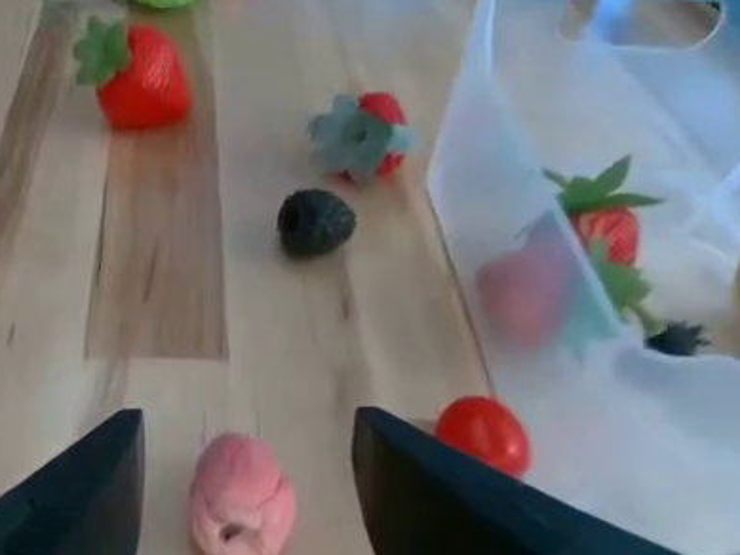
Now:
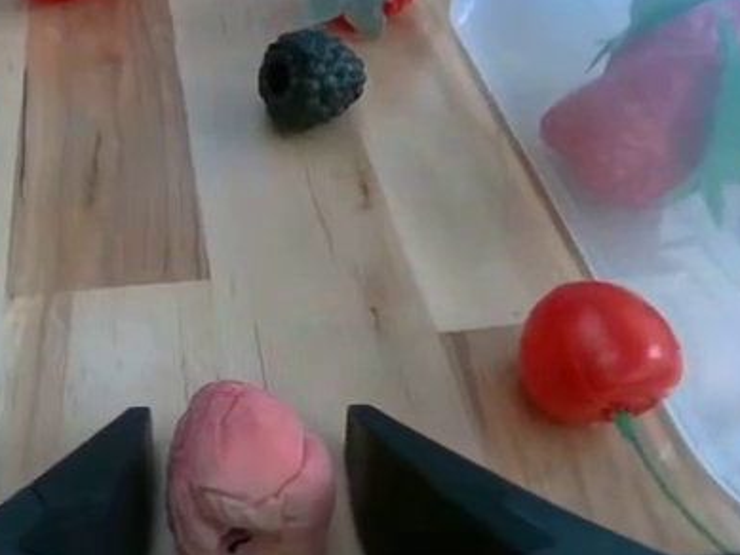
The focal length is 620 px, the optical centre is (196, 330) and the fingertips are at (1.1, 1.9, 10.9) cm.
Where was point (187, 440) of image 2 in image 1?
[207, 468]
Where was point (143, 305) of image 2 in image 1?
[180, 373]
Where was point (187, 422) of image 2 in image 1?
[207, 457]
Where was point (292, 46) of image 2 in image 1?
[304, 201]
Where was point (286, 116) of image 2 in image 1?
[295, 247]
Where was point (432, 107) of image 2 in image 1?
[404, 251]
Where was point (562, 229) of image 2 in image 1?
[481, 356]
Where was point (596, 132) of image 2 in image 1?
[510, 289]
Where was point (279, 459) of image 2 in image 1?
[262, 486]
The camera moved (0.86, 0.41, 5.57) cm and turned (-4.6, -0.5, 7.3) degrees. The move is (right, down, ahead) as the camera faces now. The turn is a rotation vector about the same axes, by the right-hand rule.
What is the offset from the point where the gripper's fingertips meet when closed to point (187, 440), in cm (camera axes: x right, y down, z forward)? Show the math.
In image 1: (207, 468)
Lens distortion: small
Corrected for the turn = (207, 468) rotated by (4.6, 0.5, -7.3) degrees = (226, 414)
Parallax in x = 226 - 187 = 39 px
Pixels from centre = 226 - 196 = 30 px
Depth = (focal length · move right - pixels from centre · move ahead) / parallax = (620 · 0.86 - 30 · 5.57) / 39 = (533.2 - 167.1) / 39 = 366.1 / 39 = 9.4 cm
Right of the camera = (x - centre x) · depth / focal length = (187 - 196) · 9.4 / 620 = -0.1 cm
Down from the camera = (y - centre y) · depth / focal length = (440 - 330) · 9.4 / 620 = 1.7 cm
Offset = (right, down, depth) - fingertips = (-0.1, 1.7, 9.4) - (1.1, 1.9, 10.9) = (-1.2, -0.2, -1.5) cm
Between the fingers? yes
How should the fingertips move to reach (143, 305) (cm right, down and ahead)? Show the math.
In image 1: (180, 373)
Lens distortion: small
Corrected for the turn = (180, 373) rotated by (4.6, 0.5, -7.3) degrees = (188, 325)
Parallax in x = 188 - 143 = 45 px
Pixels from centre = 188 - 196 = -8 px
Depth = (focal length · move right - pixels from centre · move ahead) / parallax = (620 · 0.86 - (-8) · 5.57) / 45 = (533.2 - (-44.56)) / 45 = 577.76 / 45 = 12.8 cm
Right of the camera = (x - centre x) · depth / focal length = (143 - 196) · 12.8 / 620 = -1.1 cm
Down from the camera = (y - centre y) · depth / focal length = (305 - 330) · 12.8 / 620 = -0.5 cm
Offset = (right, down, depth) - fingertips = (-1.1, -0.5, 12.8) - (1.1, 1.9, 10.9) = (-2.2, -2.4, 1.9) cm
Between the fingers? no
